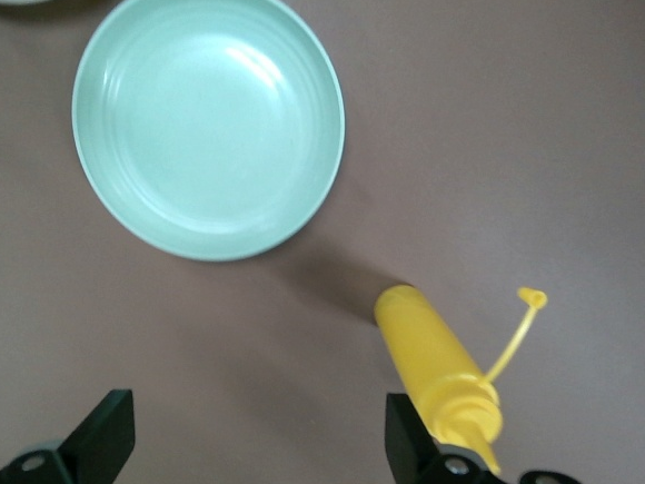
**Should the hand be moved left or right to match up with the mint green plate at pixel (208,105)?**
Easy: left.

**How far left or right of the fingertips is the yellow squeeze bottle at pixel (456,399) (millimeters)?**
From here, 102 millimeters to the right.

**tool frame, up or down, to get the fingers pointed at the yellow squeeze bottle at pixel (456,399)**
It's down in the gripper's frame.

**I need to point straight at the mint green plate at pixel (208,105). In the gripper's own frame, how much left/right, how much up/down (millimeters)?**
The gripper should go 52 millimeters to the left and 147 millimeters up.

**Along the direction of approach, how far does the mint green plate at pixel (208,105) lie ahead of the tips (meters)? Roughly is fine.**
It's 0.19 meters.

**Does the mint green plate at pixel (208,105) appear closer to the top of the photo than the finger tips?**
Yes.

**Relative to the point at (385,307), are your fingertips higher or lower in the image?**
The fingertips are lower in the image.

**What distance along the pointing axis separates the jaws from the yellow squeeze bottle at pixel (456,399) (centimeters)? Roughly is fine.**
Something like 7 centimeters.

